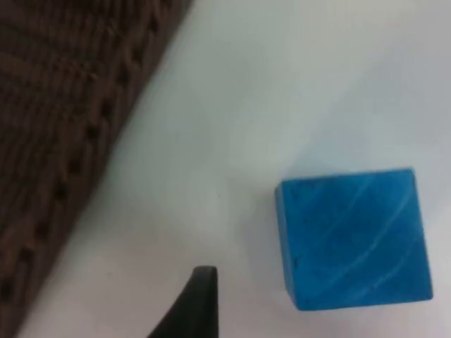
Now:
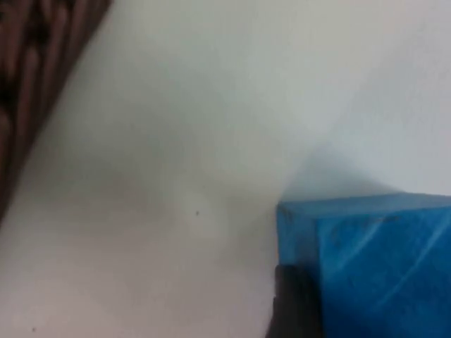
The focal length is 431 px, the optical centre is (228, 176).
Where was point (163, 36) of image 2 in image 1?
[194, 70]
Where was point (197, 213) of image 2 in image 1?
[217, 189]
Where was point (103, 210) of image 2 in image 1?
[154, 188]
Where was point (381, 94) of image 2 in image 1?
[350, 103]
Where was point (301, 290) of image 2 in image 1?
on the gripper
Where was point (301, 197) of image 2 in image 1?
[292, 178]
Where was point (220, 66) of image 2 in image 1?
[233, 88]
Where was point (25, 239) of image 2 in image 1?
[103, 207]
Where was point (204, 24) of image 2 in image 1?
[222, 61]
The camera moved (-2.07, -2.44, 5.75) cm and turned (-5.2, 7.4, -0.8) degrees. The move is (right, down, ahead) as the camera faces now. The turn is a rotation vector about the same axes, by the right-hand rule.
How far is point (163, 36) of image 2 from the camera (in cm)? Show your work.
Same point in image 1: (194, 70)
Lens distortion: small
Without the rotation = (194, 70) rotated by (5.2, -7.4, 0.8) degrees = (137, 24)
Shift in x = 137 - 163 = -26 px
Pixels from centre = 137 - 228 = -91 px
Depth = (focal length · move right - pixels from centre · move ahead) / shift = (431 · (-2.07) - (-91) · 5.75) / (-26) = (-892.17 - (-523.25)) / (-26) = -368.92 / (-26) = 14.2 cm
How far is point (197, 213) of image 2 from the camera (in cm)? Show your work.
Same point in image 1: (217, 189)
Lens distortion: small
Without the rotation = (217, 189) rotated by (5.2, -7.4, 0.8) degrees = (161, 149)
Shift in y = 149 - 213 = -64 px
Pixels from centre = 149 - 176 = -27 px
Depth = (focal length · move down - pixels from centre · move ahead) / shift = (431 · (-2.44) - (-27) · 5.75) / (-64) = (-1051.64 - (-155.25)) / (-64) = -896.39 / (-64) = 14.0 cm
